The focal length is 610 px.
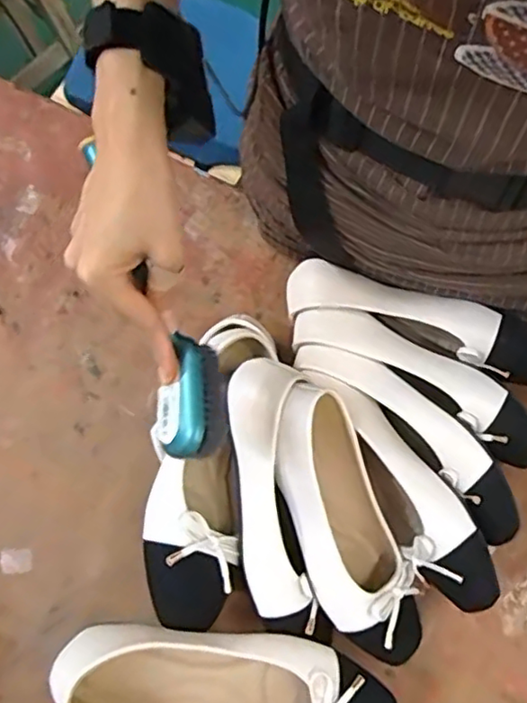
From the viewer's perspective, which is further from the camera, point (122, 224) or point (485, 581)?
point (485, 581)

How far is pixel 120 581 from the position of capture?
1.832 feet

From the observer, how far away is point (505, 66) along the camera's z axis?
0.869ft

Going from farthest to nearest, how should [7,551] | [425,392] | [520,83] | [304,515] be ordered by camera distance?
[7,551] > [425,392] > [304,515] > [520,83]

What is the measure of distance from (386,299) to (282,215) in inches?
4.91

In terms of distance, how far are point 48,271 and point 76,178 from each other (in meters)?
0.111

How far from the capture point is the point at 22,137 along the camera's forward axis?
72.5 cm

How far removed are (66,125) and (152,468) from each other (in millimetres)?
394

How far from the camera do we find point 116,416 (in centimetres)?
61.5

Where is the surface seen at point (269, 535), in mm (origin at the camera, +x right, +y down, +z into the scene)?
(6, 149, 492)

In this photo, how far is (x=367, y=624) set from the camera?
0.480 m

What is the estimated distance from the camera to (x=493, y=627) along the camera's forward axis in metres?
0.538

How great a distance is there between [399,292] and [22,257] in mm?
400

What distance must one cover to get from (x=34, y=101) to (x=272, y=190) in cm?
33.6

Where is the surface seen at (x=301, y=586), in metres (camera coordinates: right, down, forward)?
(0.032, 0.192, 0.491)

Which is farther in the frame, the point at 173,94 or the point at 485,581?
the point at 485,581

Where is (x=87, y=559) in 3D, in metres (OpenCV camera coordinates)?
(-0.159, 0.192, 0.575)

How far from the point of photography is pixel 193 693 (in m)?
0.462

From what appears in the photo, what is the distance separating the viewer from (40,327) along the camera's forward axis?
2.162 feet

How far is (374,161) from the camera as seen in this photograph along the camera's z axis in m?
0.409

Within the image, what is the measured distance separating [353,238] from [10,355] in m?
0.380

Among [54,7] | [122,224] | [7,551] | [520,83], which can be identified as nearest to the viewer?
[520,83]

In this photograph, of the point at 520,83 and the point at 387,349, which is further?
the point at 387,349
